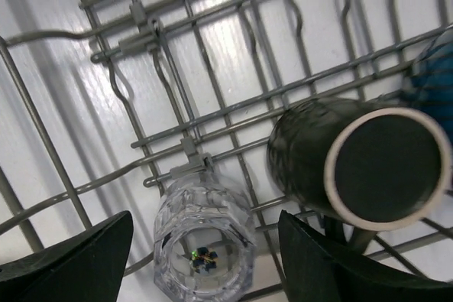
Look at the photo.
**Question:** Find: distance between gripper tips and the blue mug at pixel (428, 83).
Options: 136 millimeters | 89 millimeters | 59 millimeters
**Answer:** 136 millimeters

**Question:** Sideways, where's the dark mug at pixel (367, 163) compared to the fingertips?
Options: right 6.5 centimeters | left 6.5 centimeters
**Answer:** right 6.5 centimeters

